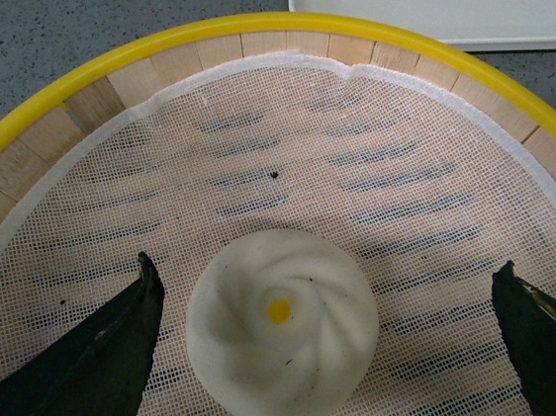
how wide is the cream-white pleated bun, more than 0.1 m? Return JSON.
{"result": false}
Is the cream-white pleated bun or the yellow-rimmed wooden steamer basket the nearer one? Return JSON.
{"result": "cream-white pleated bun"}
